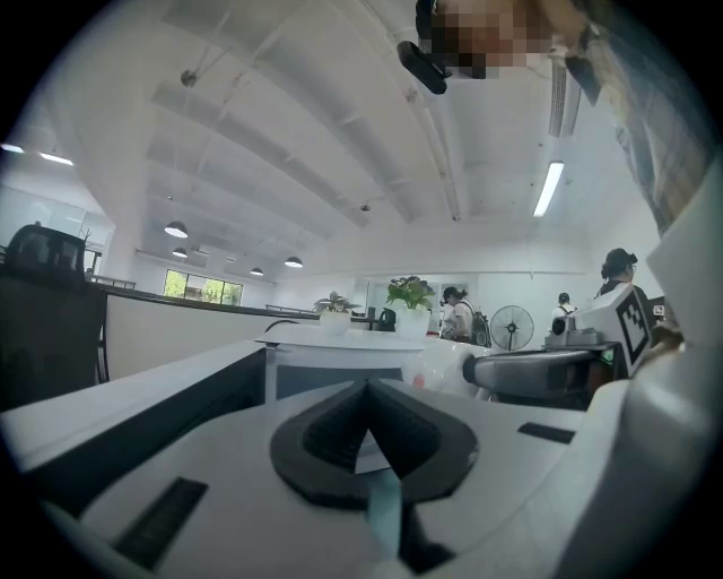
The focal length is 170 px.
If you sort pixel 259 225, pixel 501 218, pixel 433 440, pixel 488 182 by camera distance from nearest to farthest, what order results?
pixel 433 440 → pixel 488 182 → pixel 501 218 → pixel 259 225

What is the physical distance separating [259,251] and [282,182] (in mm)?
3196

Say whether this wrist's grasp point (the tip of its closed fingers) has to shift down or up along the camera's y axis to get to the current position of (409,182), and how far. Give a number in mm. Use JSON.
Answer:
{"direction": "up", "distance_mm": 2083}

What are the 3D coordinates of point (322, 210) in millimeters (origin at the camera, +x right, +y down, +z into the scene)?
(-1039, -2024, 4036)

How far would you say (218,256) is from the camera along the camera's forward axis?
4662mm

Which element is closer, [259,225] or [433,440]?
[433,440]

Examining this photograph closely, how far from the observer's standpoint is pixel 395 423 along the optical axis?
2.78 inches

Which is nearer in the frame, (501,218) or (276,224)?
(501,218)

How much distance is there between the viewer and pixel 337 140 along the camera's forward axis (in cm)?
201.1

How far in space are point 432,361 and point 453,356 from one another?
0.080 feet

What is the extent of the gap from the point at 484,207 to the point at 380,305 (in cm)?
356.2

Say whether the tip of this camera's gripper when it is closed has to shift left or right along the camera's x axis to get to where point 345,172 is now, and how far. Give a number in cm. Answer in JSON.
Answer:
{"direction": "left", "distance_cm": 35.5}

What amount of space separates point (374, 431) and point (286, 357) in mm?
151

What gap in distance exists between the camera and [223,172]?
97.19 inches

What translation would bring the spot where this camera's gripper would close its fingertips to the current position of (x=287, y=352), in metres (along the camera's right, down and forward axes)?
(-0.104, 0.025, 0.087)

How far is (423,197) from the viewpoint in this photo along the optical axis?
314.3 cm

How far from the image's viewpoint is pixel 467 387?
0.12 meters

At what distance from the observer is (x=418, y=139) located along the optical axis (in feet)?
6.28

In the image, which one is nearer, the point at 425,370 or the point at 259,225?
the point at 425,370

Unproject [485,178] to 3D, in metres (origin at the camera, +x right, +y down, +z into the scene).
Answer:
(2.074, -1.914, 2.217)

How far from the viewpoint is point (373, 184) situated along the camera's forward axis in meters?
3.06

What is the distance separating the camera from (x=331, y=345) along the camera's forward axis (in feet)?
0.73

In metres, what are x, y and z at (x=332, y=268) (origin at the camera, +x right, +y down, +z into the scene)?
(-0.927, -0.658, 5.061)

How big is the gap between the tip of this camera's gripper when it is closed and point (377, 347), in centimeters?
13.7

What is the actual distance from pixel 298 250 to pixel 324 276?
156.9cm

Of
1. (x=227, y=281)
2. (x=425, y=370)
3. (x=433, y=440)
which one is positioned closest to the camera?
(x=433, y=440)

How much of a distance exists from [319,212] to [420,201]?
2.49m
